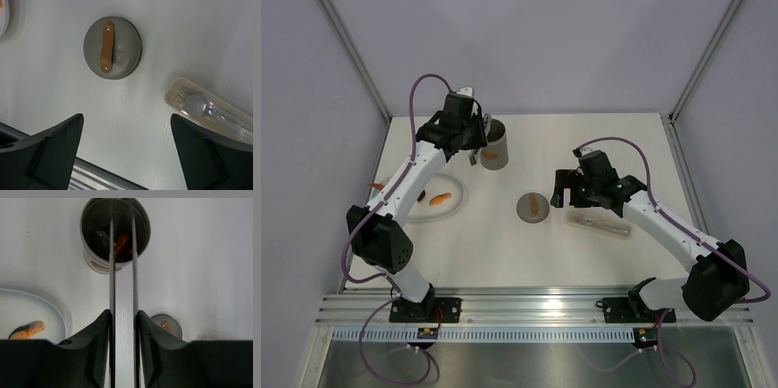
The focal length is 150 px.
measured depth of the spot at pixel (61, 322) = 13 inches
spatial distance the spot at pixel (147, 223) to the spot at pixel (199, 229) = 11 inches
direct distance the spot at pixel (221, 358)–the spot at pixel (61, 322) = 13 inches
depth reading for the spot at pixel (199, 229) = 17 inches
nearer item, the spot at pixel (147, 223) vs the spot at pixel (152, 244) = the spot at pixel (147, 223)
